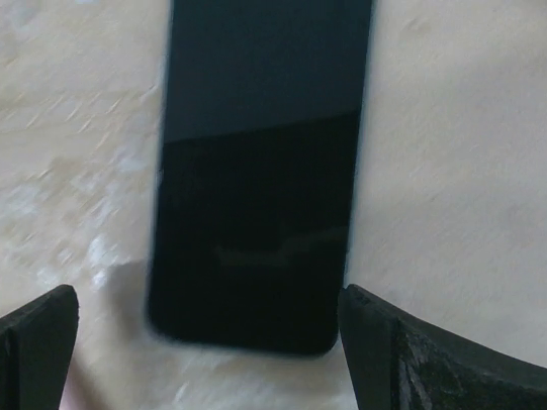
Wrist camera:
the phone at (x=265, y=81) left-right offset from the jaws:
Right by 2.1 centimetres
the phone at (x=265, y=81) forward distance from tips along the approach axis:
6.6 centimetres
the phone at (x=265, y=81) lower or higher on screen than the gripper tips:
Higher
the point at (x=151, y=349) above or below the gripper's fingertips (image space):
Below
